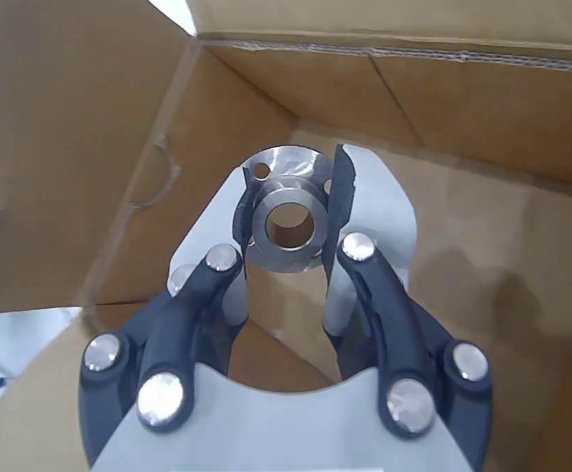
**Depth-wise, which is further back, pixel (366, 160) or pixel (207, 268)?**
pixel (366, 160)

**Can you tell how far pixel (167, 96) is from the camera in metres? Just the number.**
0.240

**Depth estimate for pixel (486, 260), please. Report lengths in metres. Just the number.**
0.250

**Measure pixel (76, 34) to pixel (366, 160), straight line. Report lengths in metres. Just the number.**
0.196

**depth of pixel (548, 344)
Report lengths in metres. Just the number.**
0.227

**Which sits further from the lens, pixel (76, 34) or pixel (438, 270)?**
pixel (438, 270)

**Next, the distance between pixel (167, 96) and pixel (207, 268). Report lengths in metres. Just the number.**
0.201

